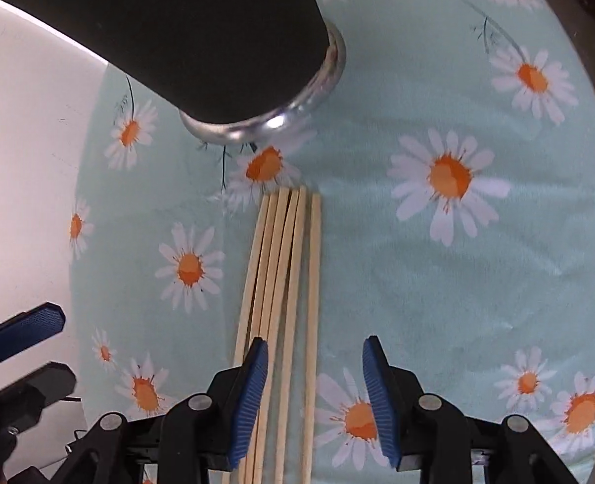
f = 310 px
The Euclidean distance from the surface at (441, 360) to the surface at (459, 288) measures 3.7 cm.
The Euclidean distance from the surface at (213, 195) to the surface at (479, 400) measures 18.8 cm.
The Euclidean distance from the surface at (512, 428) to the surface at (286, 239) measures 13.1 cm.
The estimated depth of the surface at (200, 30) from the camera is 9.3 cm.
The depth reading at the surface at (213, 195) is 17.8 cm.
